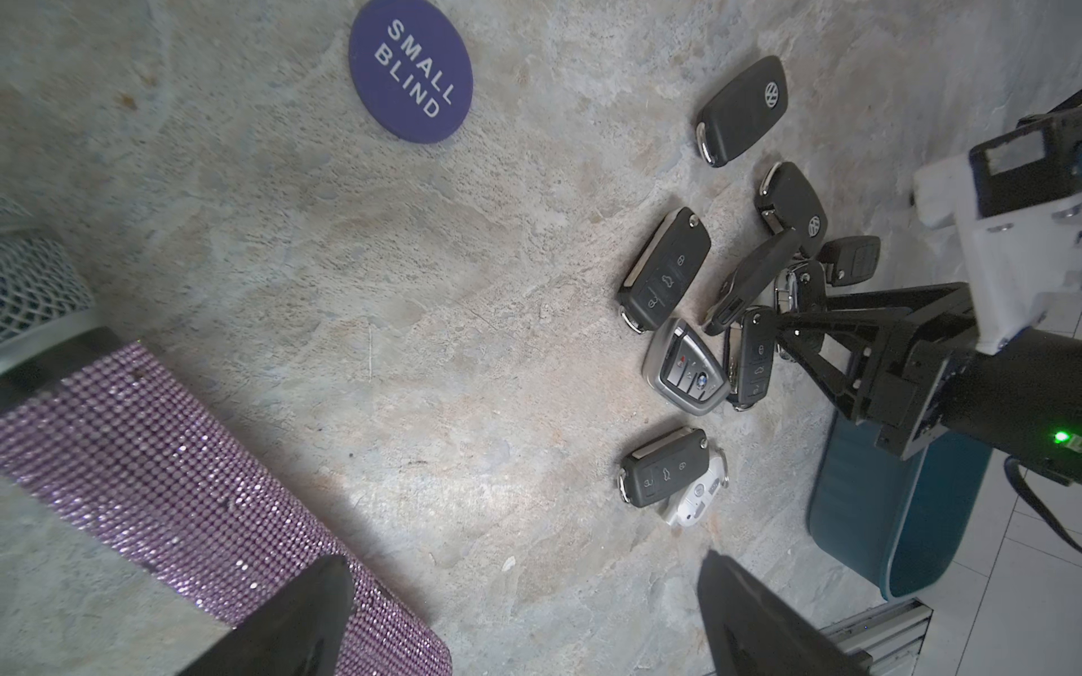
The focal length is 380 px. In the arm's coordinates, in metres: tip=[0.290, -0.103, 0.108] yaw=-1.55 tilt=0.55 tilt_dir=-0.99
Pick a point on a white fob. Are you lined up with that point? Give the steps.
White fob: pixel (696, 491)
Going straight down, the gripper lands at: (434, 431)
Error right in the image ≈ 0.173 m
Error up in the image ≈ -0.069 m
Image right, in the arm's axes = (cos(yaw), sin(yaw)) = (cos(-1.55), sin(-1.55)) = (0.021, -1.000)
Image up, in the arm's axes = (-sin(yaw), cos(yaw)) = (1.000, 0.021)
Move = error right × image right + error up × image up = 0.173 × (0.021, -1.000) + (-0.069) × (1.000, 0.021) = (-0.065, -0.174) m
New position = tip + move = (0.290, -0.103) + (-0.065, -0.174) = (0.225, -0.277) m
Distance to move = √((-0.065)² + (-0.174)²) = 0.186 m
Lined up (within 0.02 m)? 0.186 ≥ 0.02, so no
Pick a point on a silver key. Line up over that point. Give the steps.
Silver key: pixel (684, 370)
Going straight down, the gripper lands at: (434, 431)
Error right in the image ≈ 0.147 m
Error up in the image ≈ 0.014 m
Image right, in the arm's axes = (cos(yaw), sin(yaw)) = (cos(-1.55), sin(-1.55)) = (0.021, -1.000)
Image up, in the arm's axes = (-sin(yaw), cos(yaw)) = (1.000, 0.021)
Move = error right × image right + error up × image up = 0.147 × (0.021, -1.000) + 0.014 × (1.000, 0.021) = (0.017, -0.147) m
New position = tip + move = (0.290, -0.103) + (0.017, -0.147) = (0.307, -0.250) m
Distance to move = √(0.017² + (-0.147)²) = 0.148 m
Lined up before the move (within 0.02 m)? 0.148 ≥ 0.02, so no
